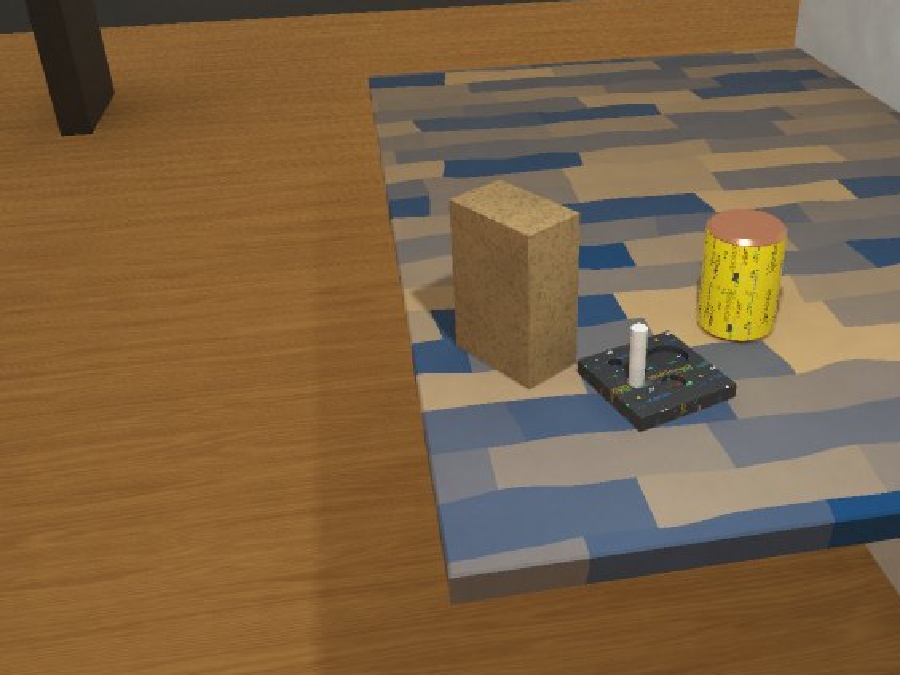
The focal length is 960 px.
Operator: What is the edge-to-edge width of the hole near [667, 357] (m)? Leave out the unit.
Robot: 0.039
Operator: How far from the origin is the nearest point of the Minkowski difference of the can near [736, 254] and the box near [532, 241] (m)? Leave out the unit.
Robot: 0.136
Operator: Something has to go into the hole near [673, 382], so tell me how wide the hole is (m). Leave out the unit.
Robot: 0.022
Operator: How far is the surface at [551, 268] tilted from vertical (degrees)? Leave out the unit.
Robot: 0
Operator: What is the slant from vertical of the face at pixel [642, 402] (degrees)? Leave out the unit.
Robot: 90
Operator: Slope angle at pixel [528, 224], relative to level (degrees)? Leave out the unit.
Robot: 1
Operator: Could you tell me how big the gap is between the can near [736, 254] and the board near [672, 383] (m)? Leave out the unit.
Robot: 0.041
